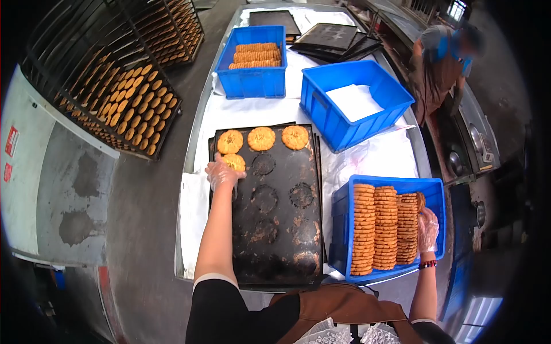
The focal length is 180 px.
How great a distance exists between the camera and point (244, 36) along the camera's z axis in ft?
3.128

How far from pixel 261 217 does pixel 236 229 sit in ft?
0.328

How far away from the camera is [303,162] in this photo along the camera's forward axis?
25.40 inches

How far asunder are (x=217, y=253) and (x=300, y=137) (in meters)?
0.501

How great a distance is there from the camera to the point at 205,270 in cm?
33.0

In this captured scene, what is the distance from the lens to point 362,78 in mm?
827

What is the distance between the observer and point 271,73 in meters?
0.757

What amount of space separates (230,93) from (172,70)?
1.473 metres

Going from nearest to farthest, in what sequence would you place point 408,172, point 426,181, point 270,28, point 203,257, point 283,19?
point 203,257 < point 426,181 < point 408,172 < point 270,28 < point 283,19

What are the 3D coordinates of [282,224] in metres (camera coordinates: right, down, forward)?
(0.049, 0.205, 0.584)

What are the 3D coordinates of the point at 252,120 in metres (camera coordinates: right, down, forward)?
(-0.078, -0.219, 0.854)

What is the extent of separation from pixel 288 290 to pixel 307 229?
25.5cm

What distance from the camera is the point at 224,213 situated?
0.447 metres

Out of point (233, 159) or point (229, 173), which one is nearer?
point (229, 173)

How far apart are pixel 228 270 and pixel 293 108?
2.660 feet

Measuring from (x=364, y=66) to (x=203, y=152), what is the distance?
3.207 feet

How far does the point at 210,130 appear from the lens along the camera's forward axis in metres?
0.818

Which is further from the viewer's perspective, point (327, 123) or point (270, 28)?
point (270, 28)

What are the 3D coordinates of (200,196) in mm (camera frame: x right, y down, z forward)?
(-289, 133, 709)

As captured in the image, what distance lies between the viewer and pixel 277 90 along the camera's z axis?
2.895 feet

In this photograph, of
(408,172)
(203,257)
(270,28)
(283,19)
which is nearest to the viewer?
(203,257)

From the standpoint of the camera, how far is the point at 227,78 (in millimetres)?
778

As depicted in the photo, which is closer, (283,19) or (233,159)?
(233,159)
